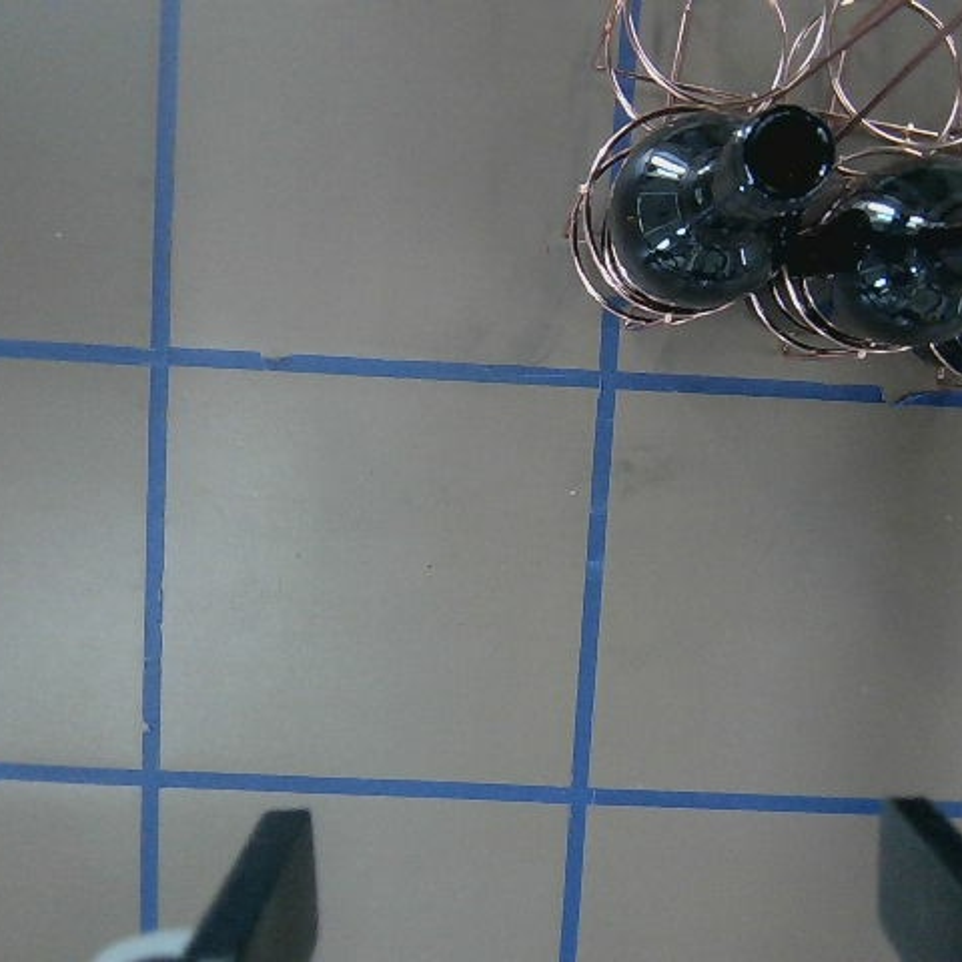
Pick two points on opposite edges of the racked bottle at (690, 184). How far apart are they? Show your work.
Actual span ~ 6.3 cm
Edges: (632, 151), (780, 235)
Span in pixels = sqrt((780 - 632)**2 + (235 - 151)**2) = 170 px
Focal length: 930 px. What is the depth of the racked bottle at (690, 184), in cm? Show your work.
Depth = focal length * actual span / span in pixels = 930 * 6.3 / 170 = 34.5 cm
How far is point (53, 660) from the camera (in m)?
0.52
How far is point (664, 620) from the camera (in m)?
0.52
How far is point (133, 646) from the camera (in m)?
0.52
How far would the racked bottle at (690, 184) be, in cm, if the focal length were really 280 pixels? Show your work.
Depth = focal length * actual span / span in pixels = 280 * 6.3 / 170 = 10.4 cm
